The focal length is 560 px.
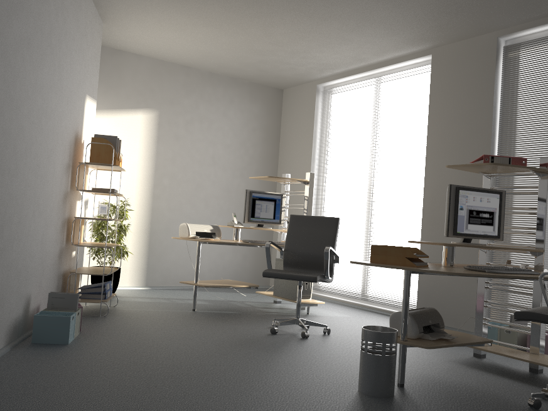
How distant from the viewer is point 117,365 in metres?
3.43

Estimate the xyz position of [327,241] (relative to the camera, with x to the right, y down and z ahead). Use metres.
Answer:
(0.49, 0.33, 5.10)

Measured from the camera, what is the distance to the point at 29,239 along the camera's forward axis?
3.97 metres

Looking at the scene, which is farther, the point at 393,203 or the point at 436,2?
the point at 393,203

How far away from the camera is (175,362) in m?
3.60

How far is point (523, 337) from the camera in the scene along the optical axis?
4.72m

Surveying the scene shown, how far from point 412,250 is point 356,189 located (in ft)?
11.7

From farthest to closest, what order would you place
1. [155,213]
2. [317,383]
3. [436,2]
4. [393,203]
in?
[155,213] → [393,203] → [436,2] → [317,383]

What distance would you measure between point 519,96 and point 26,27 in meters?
4.28

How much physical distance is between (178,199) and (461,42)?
13.0 feet

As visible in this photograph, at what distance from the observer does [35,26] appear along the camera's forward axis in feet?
12.2

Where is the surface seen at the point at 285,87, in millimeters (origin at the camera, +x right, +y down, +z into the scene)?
(168, -1755, 8275)

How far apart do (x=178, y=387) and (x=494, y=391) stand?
75.9 inches

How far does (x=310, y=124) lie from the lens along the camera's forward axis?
780cm

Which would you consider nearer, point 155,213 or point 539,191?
point 539,191

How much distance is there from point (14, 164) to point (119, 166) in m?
1.67

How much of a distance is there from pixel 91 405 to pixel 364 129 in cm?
529

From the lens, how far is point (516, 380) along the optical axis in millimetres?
3750

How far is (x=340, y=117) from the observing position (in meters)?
7.41

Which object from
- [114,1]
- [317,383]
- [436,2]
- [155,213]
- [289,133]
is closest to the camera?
[317,383]

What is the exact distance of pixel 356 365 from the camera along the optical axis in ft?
12.7

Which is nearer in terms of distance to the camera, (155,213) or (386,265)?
(386,265)

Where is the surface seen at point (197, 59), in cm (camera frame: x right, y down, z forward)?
(-99, -188, 718)
